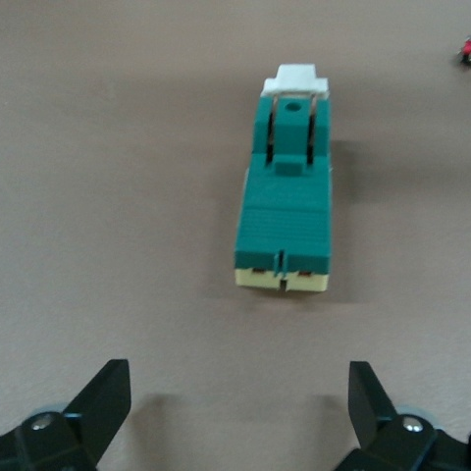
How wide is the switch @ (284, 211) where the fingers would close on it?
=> About 4.4 cm.
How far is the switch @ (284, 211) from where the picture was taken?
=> I'd say 18.2 cm.
